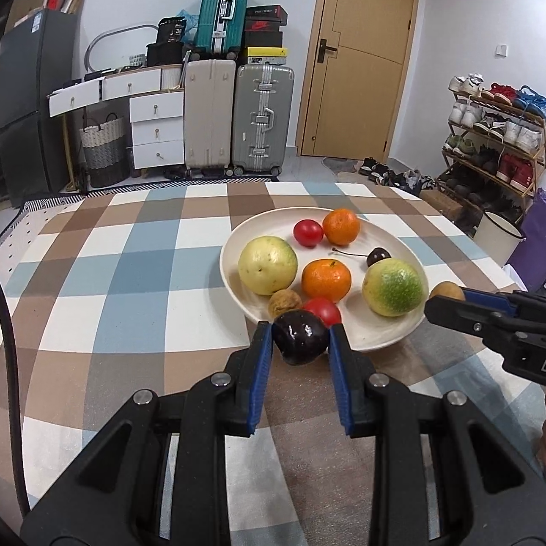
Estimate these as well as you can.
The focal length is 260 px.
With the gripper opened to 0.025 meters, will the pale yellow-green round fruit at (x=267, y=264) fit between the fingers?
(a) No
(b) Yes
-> a
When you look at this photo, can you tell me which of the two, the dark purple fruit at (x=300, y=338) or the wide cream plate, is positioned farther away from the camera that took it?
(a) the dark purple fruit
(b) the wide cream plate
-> b
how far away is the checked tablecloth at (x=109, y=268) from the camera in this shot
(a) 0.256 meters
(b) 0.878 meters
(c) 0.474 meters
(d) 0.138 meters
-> a
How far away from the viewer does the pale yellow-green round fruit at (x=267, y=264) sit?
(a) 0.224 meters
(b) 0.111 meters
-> a
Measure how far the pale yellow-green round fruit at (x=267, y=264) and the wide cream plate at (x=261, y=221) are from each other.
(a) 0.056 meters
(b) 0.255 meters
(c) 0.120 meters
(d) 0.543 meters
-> c
